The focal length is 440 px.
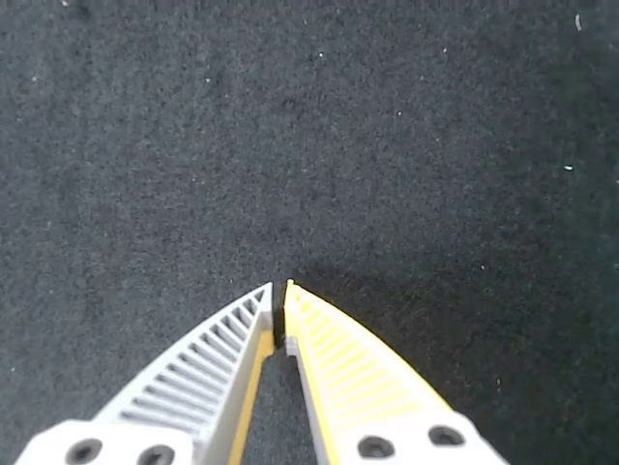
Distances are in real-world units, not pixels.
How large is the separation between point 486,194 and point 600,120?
4.4 cm

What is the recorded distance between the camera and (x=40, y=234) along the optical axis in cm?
15.6

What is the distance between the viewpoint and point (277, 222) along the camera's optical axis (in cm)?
15.0

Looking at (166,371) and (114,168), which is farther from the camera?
(114,168)

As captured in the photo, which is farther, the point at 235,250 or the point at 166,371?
the point at 235,250

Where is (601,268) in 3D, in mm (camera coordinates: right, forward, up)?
(96, 140, -13)

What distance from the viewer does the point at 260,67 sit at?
15.5 cm

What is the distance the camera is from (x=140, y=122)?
0.513 feet

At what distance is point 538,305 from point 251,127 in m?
0.111

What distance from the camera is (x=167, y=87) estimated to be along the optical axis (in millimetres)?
157

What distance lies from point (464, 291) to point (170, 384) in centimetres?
9.6

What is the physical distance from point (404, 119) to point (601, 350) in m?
0.096

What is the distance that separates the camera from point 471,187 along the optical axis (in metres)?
0.145

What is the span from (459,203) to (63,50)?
15.1 centimetres

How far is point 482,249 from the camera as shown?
143mm

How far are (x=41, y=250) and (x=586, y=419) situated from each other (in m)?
0.189

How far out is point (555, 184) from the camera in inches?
5.64

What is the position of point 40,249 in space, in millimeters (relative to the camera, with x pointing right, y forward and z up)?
(-91, 156, -8)

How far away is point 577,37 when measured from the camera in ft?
0.482

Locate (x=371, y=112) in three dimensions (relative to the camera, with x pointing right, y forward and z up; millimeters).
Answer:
(25, 150, 39)
